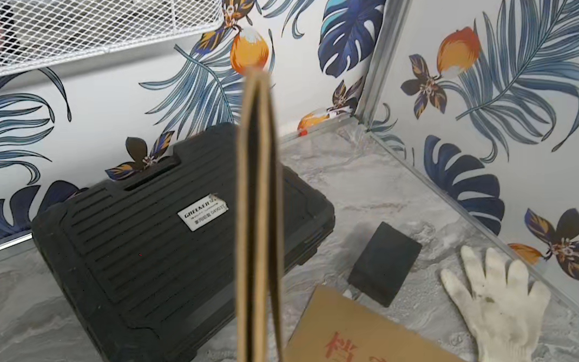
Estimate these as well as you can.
* **line length the surface at <108, 169> to the white glove at <495, 300> (millimeters):** 642
* **line length the surface at <199, 67> to the surface at <84, 13> (millimeters):** 273
* **line length the surface at <311, 295> to the surface at <459, 163> (millimeters):** 427
